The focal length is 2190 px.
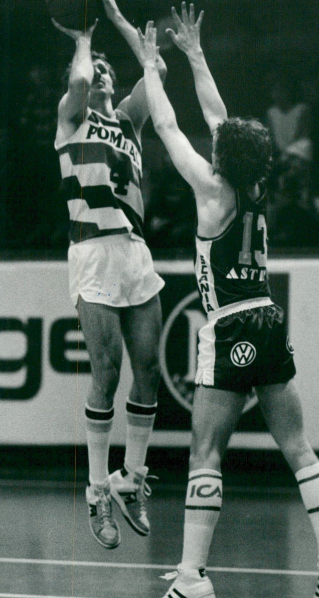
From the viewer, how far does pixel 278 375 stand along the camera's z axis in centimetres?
673

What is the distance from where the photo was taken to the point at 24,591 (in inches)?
328

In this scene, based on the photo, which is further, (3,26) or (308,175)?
(308,175)

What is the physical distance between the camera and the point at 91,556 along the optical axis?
722 centimetres

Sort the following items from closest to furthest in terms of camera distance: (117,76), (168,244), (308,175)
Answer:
(117,76) < (168,244) < (308,175)

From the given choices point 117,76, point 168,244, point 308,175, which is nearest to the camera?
point 117,76

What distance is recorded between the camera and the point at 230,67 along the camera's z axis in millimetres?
7346

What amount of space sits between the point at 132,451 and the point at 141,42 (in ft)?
4.45

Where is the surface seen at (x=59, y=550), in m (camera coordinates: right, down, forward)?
(-0.36, 0.90, 7.82)

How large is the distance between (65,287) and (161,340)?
0.49 m

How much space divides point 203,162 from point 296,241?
14.9ft

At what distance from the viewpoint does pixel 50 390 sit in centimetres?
891

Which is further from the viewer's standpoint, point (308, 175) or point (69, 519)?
point (308, 175)

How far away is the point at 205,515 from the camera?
22.8 feet

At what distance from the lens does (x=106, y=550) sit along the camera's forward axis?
23.9 ft

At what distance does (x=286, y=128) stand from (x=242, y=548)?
6.27 feet

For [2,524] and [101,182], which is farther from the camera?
[2,524]

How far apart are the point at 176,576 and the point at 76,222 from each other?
4.03ft

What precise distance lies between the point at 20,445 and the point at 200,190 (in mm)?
2014

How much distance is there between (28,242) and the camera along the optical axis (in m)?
7.43

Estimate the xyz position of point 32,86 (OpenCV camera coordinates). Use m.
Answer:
(-0.40, -0.67, 6.87)

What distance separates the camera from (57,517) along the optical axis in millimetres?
7780

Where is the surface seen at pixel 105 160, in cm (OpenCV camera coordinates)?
(-16, -42, 665)
